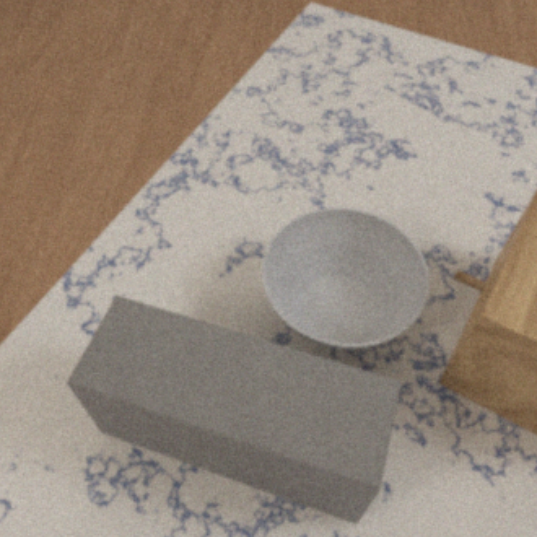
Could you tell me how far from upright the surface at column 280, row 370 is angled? 90°
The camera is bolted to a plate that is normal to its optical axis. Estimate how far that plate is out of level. 34°
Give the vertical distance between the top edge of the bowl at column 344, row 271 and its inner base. 3.4 centimeters
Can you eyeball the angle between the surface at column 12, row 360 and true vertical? 90°
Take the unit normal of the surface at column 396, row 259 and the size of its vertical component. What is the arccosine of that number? 62°
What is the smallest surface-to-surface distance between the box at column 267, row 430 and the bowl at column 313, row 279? 1.8 centimeters
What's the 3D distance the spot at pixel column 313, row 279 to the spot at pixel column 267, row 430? 12.2 centimeters
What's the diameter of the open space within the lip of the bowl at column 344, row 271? 8.0 centimeters
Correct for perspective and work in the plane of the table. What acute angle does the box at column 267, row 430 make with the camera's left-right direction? 18°
